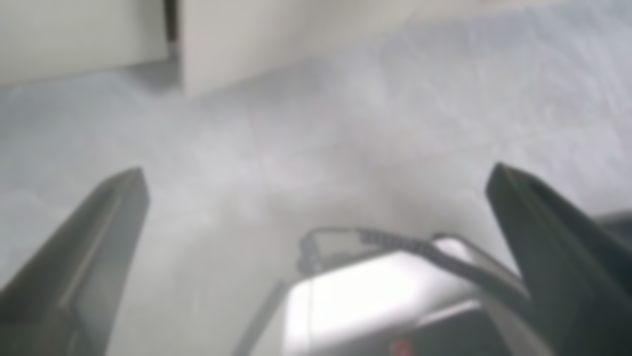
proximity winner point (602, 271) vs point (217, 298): point (602, 271)
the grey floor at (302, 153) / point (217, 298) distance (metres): 0.28
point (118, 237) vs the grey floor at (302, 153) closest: point (118, 237)
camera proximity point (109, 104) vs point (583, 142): point (109, 104)
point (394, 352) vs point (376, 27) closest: point (394, 352)
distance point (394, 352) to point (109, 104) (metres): 0.56
